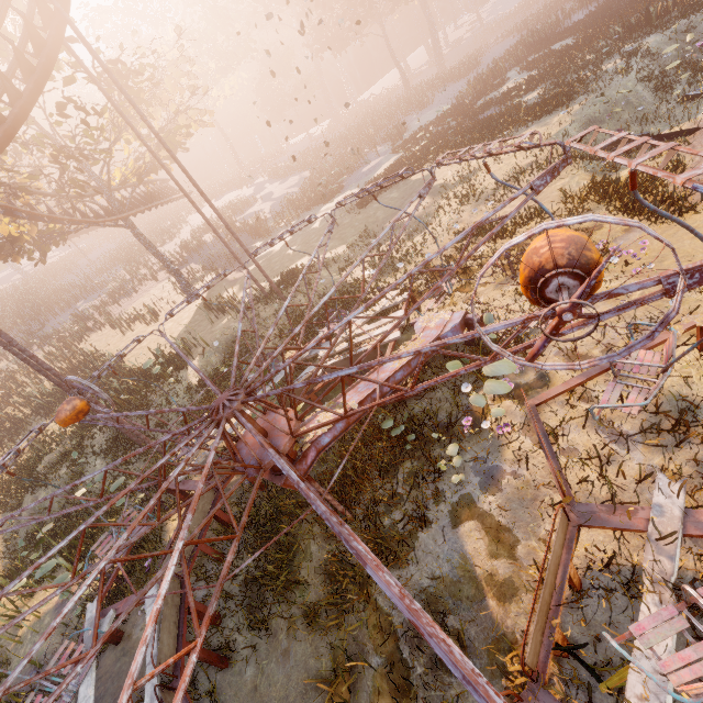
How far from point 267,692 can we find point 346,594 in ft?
7.32

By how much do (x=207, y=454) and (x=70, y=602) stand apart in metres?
6.46

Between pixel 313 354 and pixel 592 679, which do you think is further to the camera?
pixel 313 354

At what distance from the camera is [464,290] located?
9984 mm

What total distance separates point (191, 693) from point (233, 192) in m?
51.5

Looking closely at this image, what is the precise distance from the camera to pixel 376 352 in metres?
8.30

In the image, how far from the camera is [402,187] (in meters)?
19.6

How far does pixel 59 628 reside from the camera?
8.88 meters

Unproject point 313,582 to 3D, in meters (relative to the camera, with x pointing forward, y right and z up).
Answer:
(6.14, -0.66, -4.04)

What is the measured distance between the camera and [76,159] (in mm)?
17062

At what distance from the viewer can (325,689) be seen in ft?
15.7

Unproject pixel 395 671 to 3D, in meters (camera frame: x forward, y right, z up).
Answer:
(4.55, 0.58, -4.14)

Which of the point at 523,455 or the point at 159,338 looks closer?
the point at 523,455

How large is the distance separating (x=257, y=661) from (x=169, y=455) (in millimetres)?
4377

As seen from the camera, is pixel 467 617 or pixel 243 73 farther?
pixel 243 73

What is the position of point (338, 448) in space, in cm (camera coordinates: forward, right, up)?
(793, -29, -219)

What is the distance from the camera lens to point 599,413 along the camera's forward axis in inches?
163

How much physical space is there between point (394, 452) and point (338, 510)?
1.46m

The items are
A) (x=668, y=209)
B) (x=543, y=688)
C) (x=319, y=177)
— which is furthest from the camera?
(x=319, y=177)

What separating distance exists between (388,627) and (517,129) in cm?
1872

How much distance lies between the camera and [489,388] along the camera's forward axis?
5281mm

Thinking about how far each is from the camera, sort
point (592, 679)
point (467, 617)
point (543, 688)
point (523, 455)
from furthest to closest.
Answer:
1. point (523, 455)
2. point (467, 617)
3. point (592, 679)
4. point (543, 688)

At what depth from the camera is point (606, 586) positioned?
4.04 meters
